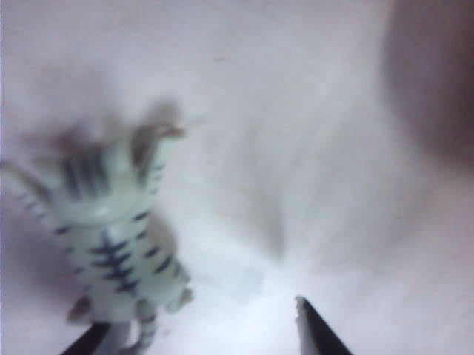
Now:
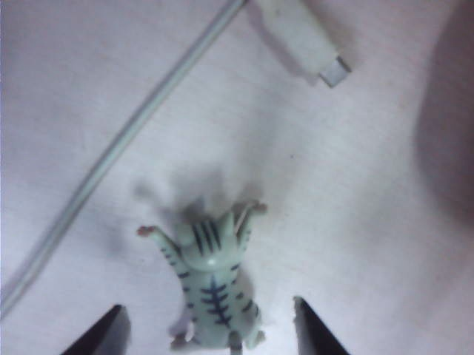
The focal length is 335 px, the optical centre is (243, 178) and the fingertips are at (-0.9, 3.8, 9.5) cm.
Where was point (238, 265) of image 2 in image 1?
[147, 213]
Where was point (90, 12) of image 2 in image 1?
out of view
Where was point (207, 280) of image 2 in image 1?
[98, 237]
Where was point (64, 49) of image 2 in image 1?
out of view
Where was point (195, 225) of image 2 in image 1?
[71, 159]
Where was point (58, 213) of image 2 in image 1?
out of view
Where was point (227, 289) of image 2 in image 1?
[130, 246]
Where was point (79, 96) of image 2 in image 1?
out of view
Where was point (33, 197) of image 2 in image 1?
out of view
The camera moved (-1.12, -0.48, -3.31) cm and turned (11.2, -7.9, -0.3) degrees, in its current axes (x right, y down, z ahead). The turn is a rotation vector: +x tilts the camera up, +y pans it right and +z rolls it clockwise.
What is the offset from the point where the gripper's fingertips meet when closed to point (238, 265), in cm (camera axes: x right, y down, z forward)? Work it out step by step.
Same point in image 1: (147, 213)
Lens distortion: small
With the camera's turn undone = (147, 213) rotated by (-11.2, 7.9, 0.3) degrees = (192, 279)
Shift in x = 192 - 238 = -46 px
Pixels from centre = 192 - 243 = -51 px
Depth = (focal length * move right - pixels from centre * move ahead) / shift = (335 * (-1.12) - (-51) * (-3.31)) / (-46) = (-375.2 - 168.81) / (-46) = -544.01 / (-46) = 11.8 cm
Right of the camera = (x - centre x) * depth / focal length = (238 - 243) * 11.8 / 335 = -0.2 cm
Down from the camera = (y - centre y) * depth / focal length = (265 - 178) * 11.8 / 335 = 3.1 cm
Offset = (right, down, depth) - fingertips = (-0.2, 3.1, 11.8) - (-0.9, 3.8, 9.5) = (0.7, -0.7, 2.3) cm
Is that point where the fingertips would close? no
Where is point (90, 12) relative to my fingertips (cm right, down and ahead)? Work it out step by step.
Same point in image 1: out of view, so can't triangulate
Estimated depth ~ 10.3 cm
Right of the camera = (x - centre x) * depth / focal length = (90 - 243) * 10.3 / 335 = -4.7 cm
Down from the camera = (y - centre y) * depth / focal length = (12 - 178) * 10.3 / 335 = -5.1 cm
Offset = (right, down, depth) - fingertips = (-4.7, -5.1, 10.3) - (-0.9, 3.8, 9.5) = (-3.8, -8.9, 0.8) cm
Is that point where the fingertips would close? no
